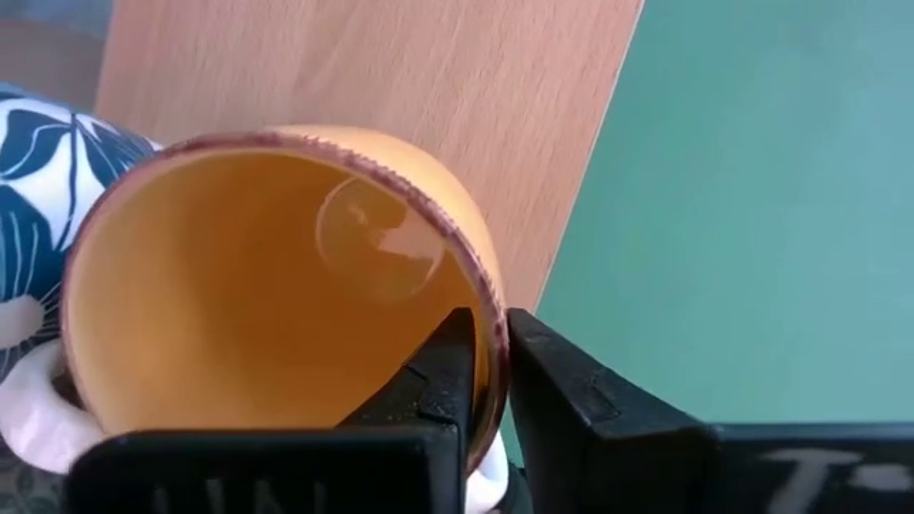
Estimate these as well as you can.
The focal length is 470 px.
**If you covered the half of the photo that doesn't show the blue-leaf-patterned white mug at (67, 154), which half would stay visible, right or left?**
Left.

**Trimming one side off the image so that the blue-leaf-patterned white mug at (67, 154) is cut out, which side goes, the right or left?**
Left.

